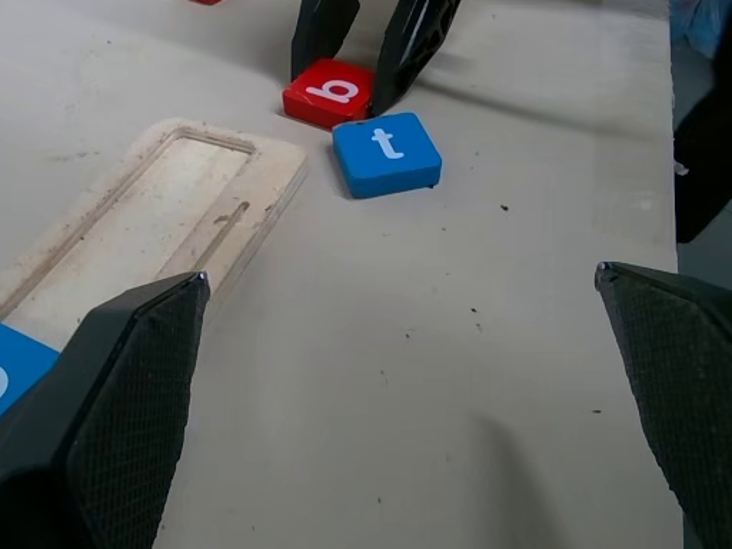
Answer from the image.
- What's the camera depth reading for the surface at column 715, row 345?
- 71 millimeters
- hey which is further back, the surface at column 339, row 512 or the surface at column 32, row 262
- The surface at column 32, row 262
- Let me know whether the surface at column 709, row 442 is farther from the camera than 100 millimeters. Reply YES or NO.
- NO
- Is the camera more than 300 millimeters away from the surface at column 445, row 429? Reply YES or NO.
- NO
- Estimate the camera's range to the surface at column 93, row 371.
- 65 millimeters
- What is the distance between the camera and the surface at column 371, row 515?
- 120 millimeters
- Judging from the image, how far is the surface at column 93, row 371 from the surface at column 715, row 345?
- 76 millimeters
